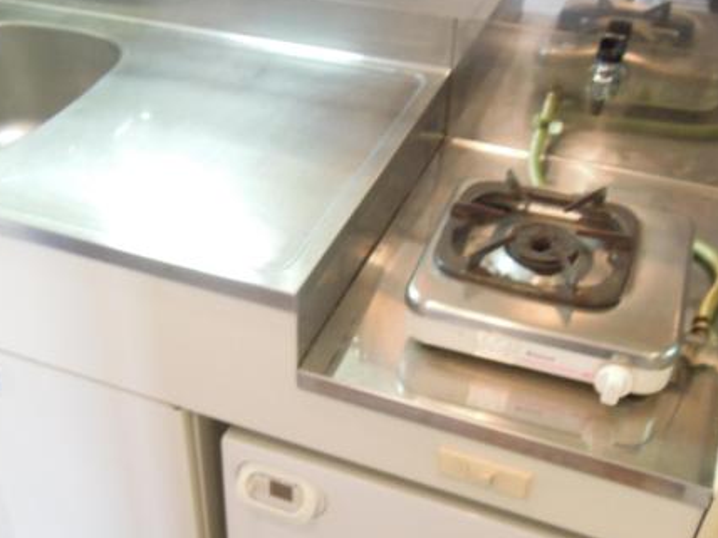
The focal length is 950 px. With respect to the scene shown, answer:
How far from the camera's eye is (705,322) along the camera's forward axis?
1.16 metres

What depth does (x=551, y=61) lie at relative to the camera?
1391mm

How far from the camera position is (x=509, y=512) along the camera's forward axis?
1.14m

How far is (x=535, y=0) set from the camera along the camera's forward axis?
1.34m

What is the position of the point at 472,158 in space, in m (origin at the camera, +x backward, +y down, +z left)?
(-1.49, -0.17, -0.17)

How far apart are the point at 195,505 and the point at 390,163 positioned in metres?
0.54

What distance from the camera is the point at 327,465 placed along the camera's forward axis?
118cm

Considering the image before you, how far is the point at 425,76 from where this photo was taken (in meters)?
1.44

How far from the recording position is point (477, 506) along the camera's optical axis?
3.74ft

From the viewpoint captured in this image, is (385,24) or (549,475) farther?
(385,24)

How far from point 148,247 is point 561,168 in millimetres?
671

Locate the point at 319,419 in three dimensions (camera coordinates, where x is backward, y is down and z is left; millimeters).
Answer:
(-1133, 180, 48)

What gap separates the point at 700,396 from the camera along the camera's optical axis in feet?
3.57

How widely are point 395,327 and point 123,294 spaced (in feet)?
1.09

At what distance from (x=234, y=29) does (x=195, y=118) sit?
0.27 m

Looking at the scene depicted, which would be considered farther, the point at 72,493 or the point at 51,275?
the point at 72,493

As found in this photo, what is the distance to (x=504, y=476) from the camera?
1067 millimetres

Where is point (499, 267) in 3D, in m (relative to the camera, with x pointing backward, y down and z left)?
(-1.15, 0.00, -0.16)

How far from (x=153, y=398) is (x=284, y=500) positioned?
218mm

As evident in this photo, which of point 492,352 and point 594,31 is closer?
point 492,352

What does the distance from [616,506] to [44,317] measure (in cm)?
72
